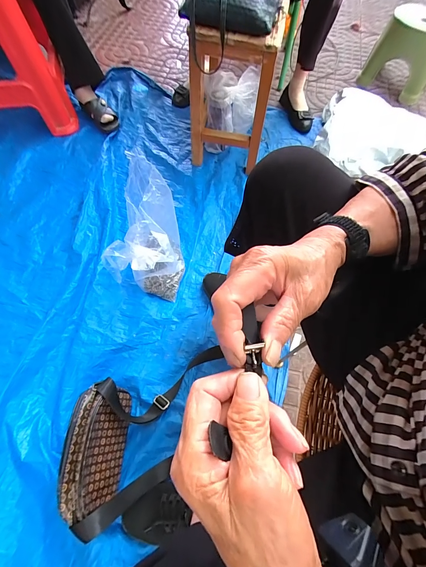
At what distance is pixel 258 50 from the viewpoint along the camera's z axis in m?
0.617

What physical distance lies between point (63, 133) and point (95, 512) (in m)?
1.100

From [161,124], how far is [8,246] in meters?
0.676

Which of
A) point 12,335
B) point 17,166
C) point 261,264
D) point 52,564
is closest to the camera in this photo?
point 261,264

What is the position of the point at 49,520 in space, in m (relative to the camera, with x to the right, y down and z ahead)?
(-0.322, 0.467, 0.535)

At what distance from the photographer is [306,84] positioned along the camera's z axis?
1.139 metres

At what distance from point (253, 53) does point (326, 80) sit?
2.475 ft

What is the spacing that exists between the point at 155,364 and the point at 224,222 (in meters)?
0.477

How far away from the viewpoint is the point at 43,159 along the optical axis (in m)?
0.899

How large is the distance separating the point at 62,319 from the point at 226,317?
2.111 feet

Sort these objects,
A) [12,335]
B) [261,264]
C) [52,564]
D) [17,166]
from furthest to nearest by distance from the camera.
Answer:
1. [17,166]
2. [12,335]
3. [52,564]
4. [261,264]

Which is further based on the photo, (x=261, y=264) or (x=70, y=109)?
(x=70, y=109)

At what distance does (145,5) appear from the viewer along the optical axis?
4.324 feet

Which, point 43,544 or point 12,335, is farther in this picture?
point 12,335

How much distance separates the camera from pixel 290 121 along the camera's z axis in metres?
1.035

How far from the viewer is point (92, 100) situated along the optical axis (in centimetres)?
94.6

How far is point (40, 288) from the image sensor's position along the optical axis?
0.730 metres

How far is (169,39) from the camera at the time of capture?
1.240 m

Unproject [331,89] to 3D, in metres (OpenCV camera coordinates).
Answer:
(0.500, -0.822, 1.150)

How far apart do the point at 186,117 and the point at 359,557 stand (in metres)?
1.168

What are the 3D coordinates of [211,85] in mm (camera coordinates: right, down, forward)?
(-6, -655, 895)

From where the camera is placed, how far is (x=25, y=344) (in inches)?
26.28
